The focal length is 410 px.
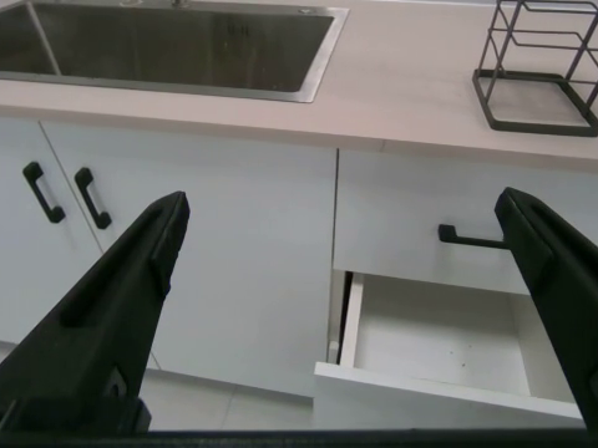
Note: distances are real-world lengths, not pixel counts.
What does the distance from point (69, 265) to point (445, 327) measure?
659 mm

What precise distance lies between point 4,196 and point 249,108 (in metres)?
0.421

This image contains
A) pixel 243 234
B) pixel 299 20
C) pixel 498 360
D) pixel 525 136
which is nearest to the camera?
pixel 525 136

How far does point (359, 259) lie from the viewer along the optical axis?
0.563 m

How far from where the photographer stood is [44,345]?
0.251ft

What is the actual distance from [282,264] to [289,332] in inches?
6.86

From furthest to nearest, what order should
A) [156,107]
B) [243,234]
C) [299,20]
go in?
[299,20] > [243,234] > [156,107]

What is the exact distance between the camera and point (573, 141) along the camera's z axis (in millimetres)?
414

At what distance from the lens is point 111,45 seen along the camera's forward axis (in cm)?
88.7

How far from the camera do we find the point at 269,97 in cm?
49.8

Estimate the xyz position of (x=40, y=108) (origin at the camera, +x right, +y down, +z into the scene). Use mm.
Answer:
(-299, -133, 486)

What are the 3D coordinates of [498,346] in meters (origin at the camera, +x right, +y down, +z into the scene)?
(0.342, 0.210, 0.680)

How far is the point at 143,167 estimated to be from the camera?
0.529m

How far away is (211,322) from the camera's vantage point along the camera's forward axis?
74.0 cm

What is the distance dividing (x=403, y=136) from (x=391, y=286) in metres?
0.410

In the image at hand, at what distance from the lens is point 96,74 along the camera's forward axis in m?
0.933

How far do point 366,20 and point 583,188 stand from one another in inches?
19.90

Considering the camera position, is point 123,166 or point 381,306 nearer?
point 123,166

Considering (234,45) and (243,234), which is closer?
(243,234)

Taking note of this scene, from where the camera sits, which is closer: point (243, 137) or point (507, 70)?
point (243, 137)

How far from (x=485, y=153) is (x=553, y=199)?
0.369ft

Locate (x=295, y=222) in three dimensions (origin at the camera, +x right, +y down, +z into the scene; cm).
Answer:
(-0.4, -0.2, 53.9)

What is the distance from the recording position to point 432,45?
644mm
